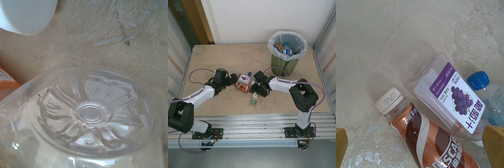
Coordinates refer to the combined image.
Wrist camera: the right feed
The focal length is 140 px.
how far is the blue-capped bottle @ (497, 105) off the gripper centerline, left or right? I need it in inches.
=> About 5.2 in right, I think.
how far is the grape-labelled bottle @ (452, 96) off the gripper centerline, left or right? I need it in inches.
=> About 2.0 in right, I think.
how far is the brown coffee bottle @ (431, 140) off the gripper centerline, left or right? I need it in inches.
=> About 0.8 in right, I think.
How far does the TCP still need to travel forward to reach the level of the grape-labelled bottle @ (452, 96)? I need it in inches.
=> 3.4 in in the pointing direction.
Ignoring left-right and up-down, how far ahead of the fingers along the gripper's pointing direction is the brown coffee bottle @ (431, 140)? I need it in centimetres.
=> 3.8 cm.
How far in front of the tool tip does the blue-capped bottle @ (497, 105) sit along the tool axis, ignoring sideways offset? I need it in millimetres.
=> Still 106 mm.
